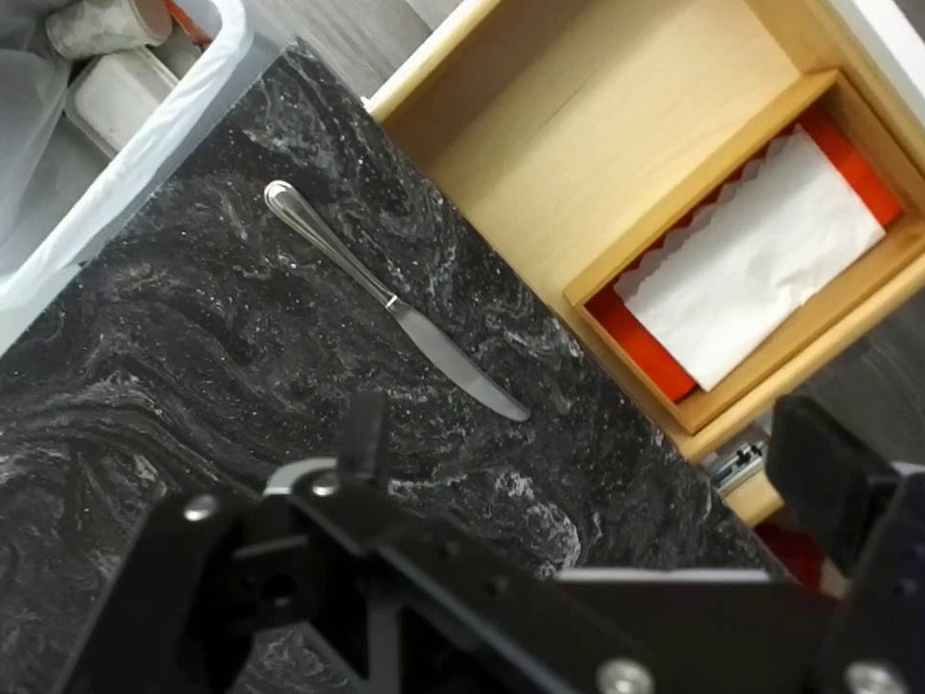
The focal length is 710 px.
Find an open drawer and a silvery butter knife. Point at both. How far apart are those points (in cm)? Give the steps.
Open drawer: at (601, 134), depth: about 59.0 cm
Silvery butter knife: at (441, 347), depth: about 48.0 cm
Gap across the image: about 22.2 cm
Depth gap = 59.0 - 48.0 = 11.0 cm
Straight-line distance = sqrt(gap across the image^2 + depth gap^2) = sqrt(22.2^2 + 11.0^2) = 24.8 cm
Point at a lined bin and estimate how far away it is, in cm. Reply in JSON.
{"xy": [157, 155], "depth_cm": 62.7}
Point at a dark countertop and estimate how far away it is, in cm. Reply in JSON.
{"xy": [118, 394], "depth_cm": 49.9}
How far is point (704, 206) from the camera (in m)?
0.584
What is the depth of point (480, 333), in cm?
47.9
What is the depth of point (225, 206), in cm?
46.1
